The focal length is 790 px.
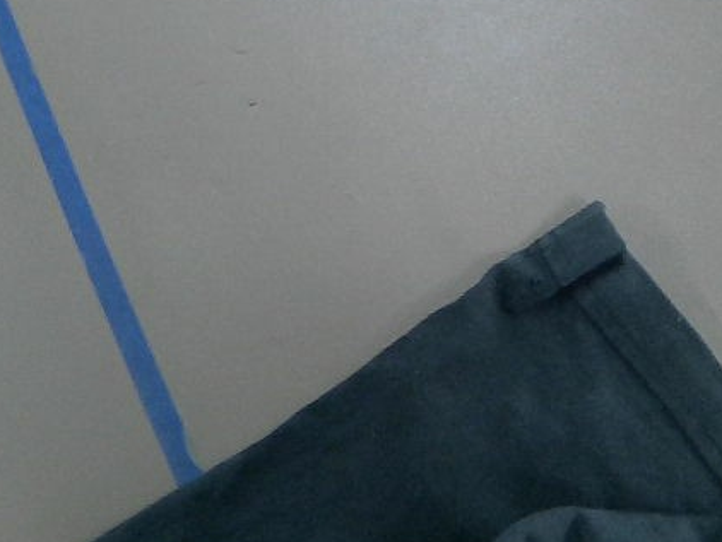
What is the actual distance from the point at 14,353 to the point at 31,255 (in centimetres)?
3.5

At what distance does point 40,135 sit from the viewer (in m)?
0.29

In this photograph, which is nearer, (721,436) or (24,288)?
(721,436)

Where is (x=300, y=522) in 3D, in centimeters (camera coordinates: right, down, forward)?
(-1.9, 7.9, 25.3)

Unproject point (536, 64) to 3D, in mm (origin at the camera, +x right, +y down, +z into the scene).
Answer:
(61, -72, 271)

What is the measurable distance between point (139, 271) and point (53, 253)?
0.03 meters

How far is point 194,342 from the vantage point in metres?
0.27

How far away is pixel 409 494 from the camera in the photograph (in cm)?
25.0

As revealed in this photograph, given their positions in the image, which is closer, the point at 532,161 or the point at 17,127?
the point at 532,161

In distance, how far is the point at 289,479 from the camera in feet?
0.84

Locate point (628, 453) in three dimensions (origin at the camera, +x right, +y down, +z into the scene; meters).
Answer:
(0.081, 0.055, 0.241)

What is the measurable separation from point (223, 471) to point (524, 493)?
0.313 feet

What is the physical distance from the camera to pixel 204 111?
0.29 meters

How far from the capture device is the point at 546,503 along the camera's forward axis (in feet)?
0.80

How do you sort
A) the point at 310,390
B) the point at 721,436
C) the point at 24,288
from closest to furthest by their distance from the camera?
the point at 721,436
the point at 310,390
the point at 24,288

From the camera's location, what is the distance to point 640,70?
266 mm

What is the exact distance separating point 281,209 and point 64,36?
112 mm

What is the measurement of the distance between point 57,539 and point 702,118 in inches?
10.07

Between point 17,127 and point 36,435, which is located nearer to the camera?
point 36,435

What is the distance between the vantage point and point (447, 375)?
25.4 centimetres

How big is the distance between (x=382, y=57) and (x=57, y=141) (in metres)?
0.12

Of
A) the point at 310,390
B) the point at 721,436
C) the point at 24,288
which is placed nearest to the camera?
the point at 721,436

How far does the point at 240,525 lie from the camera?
0.26 m
